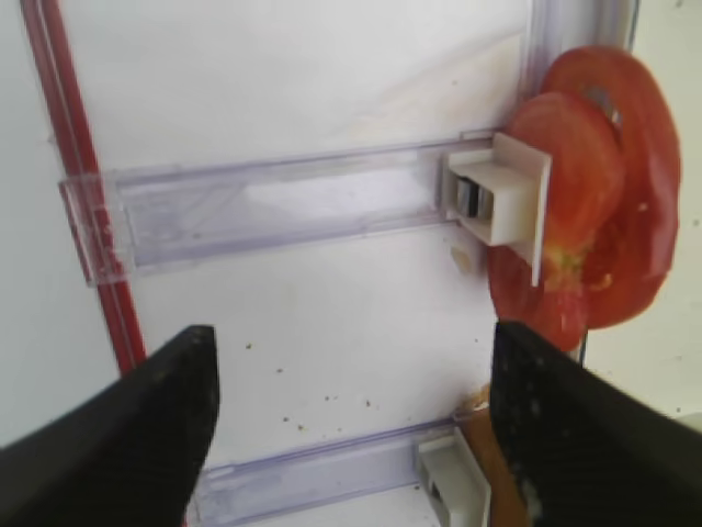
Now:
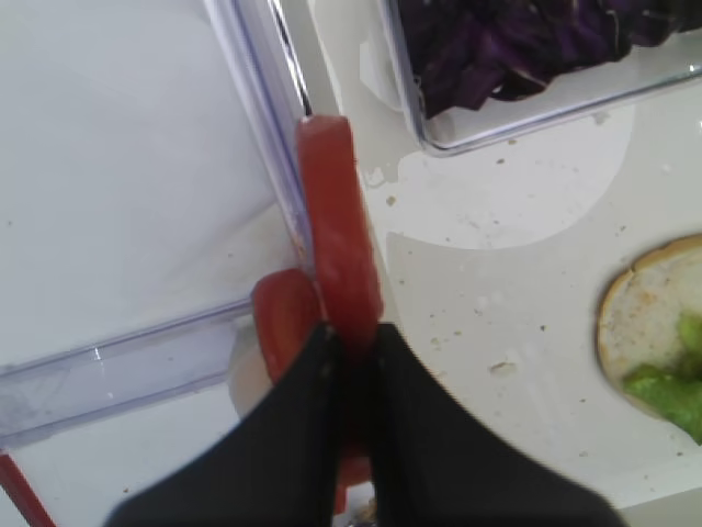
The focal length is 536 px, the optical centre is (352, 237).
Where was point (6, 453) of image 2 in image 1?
[125, 280]
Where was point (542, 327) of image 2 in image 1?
[695, 221]
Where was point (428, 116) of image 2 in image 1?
out of view
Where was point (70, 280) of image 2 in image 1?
[283, 74]
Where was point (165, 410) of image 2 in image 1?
[326, 252]
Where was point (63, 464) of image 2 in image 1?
[191, 303]
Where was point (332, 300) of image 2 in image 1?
moved
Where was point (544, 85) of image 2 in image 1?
out of view
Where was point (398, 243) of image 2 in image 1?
hidden
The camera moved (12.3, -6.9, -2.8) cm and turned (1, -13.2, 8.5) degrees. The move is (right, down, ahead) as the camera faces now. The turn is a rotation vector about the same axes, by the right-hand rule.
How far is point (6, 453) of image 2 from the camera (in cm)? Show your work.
Match in image 1: (125, 280)
Lens distortion: small
With the camera's turn undone = (125, 280) rotated by (-1, 13.2, -8.5) degrees = (268, 309)
Disparity in x = 268 - 6 = 262 px
Pixels from centre = 268 - 352 = -84 px
Depth = (focal length × move right - pixels from centre × move ahead) / disparity = (536 × 12.3 - (-84) × (-2.8)) / 262 = (6592.8 - 235.2) / 262 = 6357.6 / 262 = 24.3 cm
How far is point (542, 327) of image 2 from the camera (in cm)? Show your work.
Match in image 1: (695, 221)
Lens distortion: small
With the camera's turn undone = (695, 221) rotated by (-1, 13.2, -8.5) degrees = (895, 157)
Disparity in x = 895 - 542 = 353 px
Pixels from centre = 895 - 352 = 543 px
Depth = (focal length × move right - pixels from centre × move ahead) / disparity = (536 × 12.3 - 543 × (-2.8)) / 353 = (6592.8 - (-1520.4)) / 353 = 8113.2 / 353 = 23.0 cm
